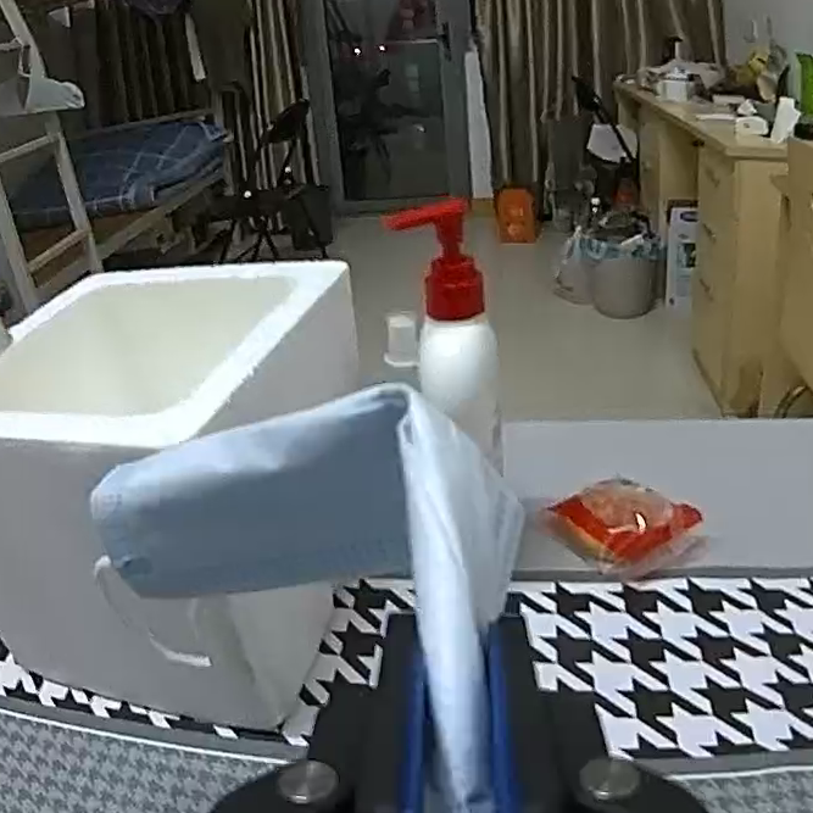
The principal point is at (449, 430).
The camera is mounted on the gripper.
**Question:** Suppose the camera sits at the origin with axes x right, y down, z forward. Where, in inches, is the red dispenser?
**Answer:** 0.1, -2.0, 13.2

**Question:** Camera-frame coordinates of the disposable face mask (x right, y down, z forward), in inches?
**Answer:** -1.1, 0.4, 6.0

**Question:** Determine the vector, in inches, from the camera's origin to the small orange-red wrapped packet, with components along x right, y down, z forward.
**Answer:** 3.7, 1.8, 15.7

